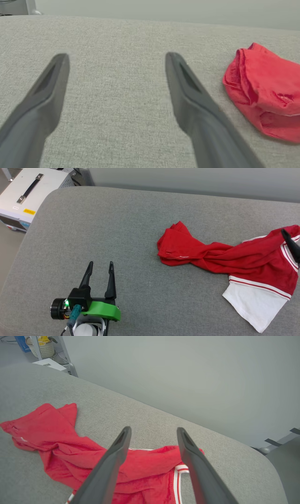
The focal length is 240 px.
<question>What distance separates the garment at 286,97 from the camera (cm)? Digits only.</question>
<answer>24.5</answer>
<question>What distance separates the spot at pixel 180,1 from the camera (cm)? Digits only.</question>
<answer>64.7</answer>
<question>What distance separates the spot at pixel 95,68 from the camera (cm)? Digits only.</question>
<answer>30.3</answer>
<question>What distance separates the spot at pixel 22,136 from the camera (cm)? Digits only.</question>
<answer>6.5</answer>
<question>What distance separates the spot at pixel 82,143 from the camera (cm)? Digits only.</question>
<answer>22.6</answer>
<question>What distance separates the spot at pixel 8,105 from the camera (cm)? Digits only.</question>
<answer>24.5</answer>
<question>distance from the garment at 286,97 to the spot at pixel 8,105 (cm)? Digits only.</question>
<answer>27.4</answer>
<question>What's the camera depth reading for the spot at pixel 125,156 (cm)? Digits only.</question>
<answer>22.3</answer>
